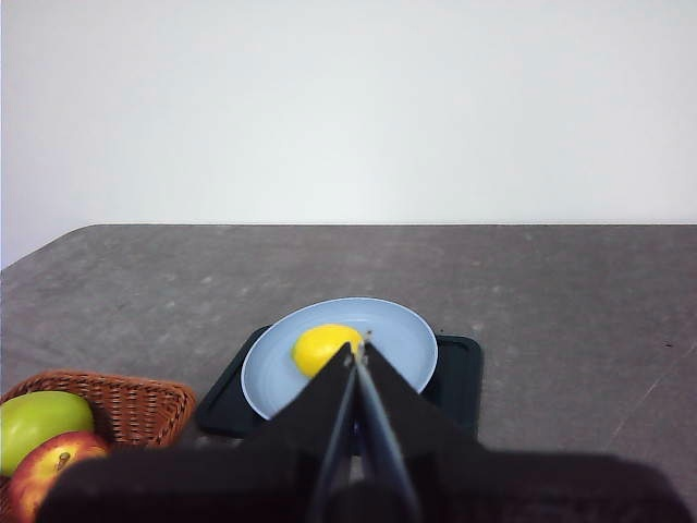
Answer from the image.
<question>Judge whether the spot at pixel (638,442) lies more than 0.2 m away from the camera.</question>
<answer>yep</answer>
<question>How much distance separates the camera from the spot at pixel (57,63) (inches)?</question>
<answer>34 in.</answer>
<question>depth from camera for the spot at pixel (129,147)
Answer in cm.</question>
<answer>Depth: 91 cm.</answer>
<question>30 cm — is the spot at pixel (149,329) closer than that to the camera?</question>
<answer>nope</answer>
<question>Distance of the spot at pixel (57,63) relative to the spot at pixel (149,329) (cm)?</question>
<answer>Estimated: 56 cm.</answer>
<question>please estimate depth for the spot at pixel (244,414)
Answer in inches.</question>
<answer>Depth: 19 in.</answer>
